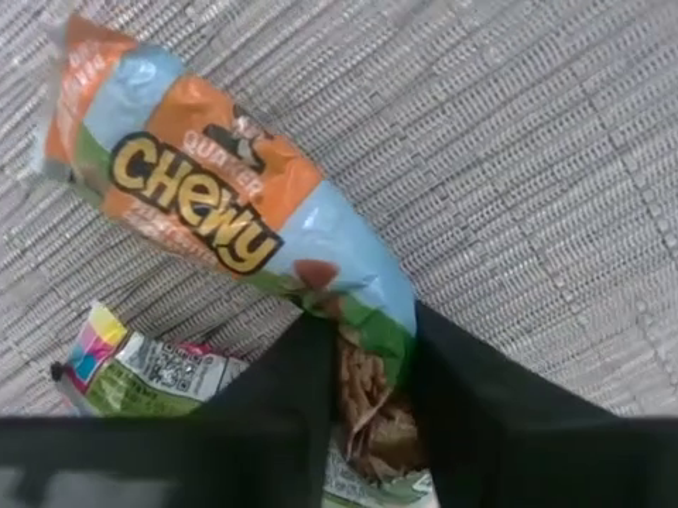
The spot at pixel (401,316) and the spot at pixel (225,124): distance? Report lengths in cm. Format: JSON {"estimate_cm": 4.4}
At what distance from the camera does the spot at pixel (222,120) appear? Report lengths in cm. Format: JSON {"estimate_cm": 7.3}
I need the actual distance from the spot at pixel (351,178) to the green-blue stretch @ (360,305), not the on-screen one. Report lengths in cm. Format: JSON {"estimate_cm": 2.7}
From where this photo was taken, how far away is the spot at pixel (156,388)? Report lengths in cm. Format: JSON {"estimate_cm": 8.9}
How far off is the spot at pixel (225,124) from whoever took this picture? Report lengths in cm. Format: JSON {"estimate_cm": 7.3}
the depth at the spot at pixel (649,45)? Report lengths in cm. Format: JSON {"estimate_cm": 8.8}
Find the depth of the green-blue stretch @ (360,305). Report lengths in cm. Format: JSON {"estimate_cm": 8.0}
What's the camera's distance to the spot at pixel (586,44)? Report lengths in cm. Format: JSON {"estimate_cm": 8.7}
